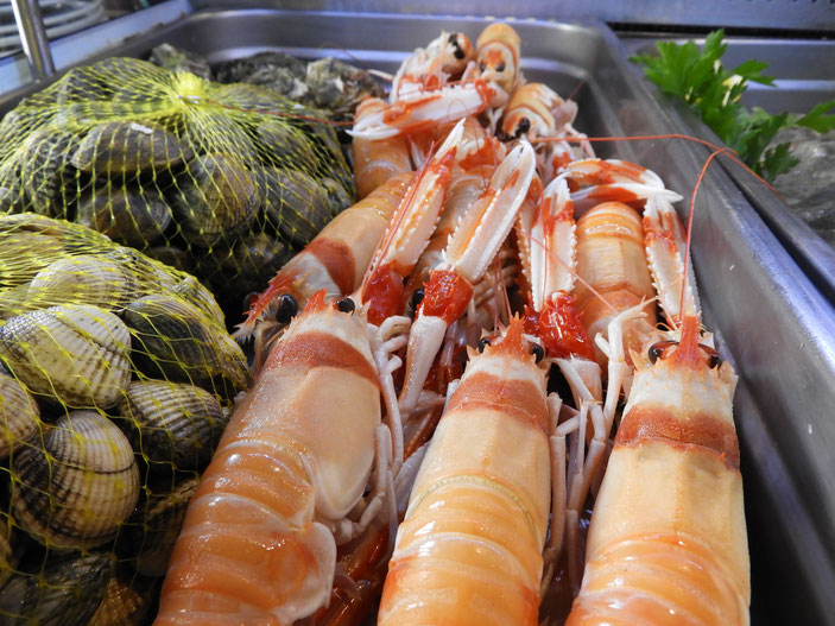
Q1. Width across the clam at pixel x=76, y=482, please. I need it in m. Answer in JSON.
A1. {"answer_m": 0.036}

